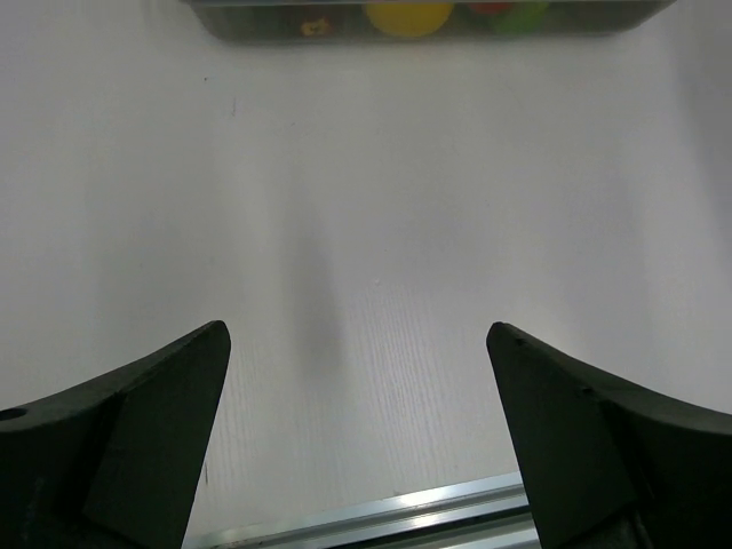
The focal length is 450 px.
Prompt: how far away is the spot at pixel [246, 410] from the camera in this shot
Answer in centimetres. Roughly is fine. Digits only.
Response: 33

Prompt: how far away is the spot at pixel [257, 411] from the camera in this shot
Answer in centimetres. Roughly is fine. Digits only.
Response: 33

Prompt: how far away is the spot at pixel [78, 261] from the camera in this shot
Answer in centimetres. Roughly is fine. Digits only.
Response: 32

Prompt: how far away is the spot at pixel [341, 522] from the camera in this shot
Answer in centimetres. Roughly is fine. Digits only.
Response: 33

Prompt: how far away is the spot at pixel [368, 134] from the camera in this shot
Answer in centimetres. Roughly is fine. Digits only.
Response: 36

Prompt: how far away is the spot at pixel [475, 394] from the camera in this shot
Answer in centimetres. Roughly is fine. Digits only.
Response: 35

